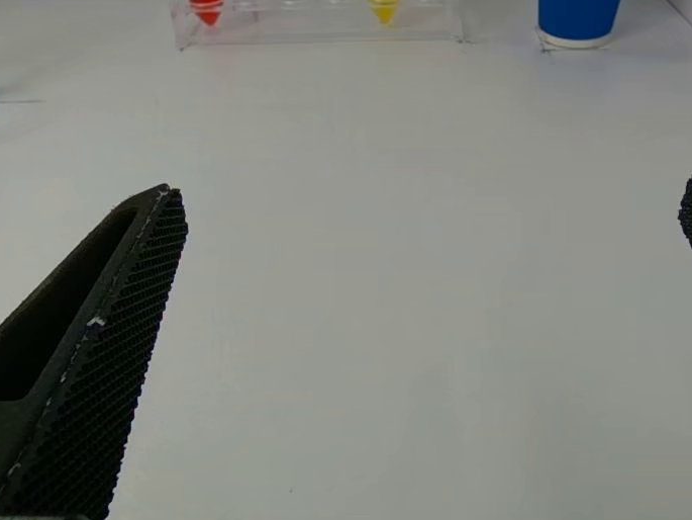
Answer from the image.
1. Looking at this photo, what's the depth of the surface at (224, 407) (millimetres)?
269mm.
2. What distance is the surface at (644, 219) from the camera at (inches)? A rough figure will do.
13in.
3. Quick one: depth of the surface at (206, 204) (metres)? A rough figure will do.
0.37m.
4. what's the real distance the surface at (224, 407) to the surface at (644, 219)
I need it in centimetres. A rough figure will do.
23cm.
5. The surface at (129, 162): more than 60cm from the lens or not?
No.
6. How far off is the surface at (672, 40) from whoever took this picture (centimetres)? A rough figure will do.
51cm.
